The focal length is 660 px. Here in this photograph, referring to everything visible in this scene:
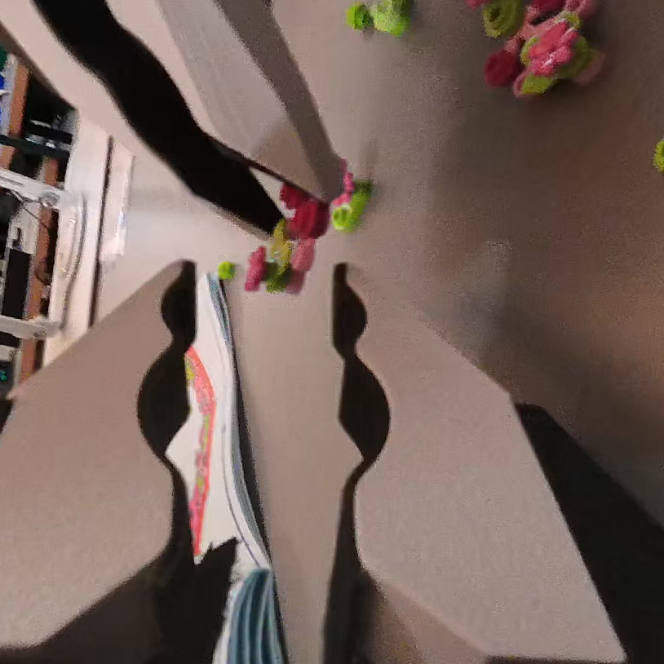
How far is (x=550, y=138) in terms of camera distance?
13.9cm

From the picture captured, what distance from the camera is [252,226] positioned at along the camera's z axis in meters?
0.144

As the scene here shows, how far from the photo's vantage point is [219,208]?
0.460ft

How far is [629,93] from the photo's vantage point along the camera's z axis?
0.126 metres

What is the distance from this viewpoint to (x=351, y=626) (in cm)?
7.9

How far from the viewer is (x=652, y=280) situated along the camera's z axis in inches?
4.60

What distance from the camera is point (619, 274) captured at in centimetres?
12.2

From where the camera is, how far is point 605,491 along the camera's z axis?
0.085m

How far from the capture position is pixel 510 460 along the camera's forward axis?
0.289ft
